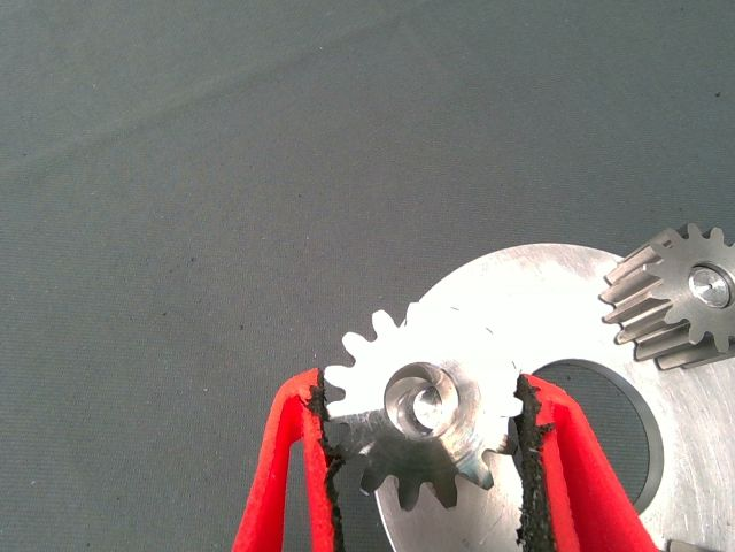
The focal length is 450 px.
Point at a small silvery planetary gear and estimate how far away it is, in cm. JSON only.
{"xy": [670, 292], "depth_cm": 12.7}
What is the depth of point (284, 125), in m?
0.183
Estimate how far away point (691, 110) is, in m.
0.201
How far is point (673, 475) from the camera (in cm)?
13.4
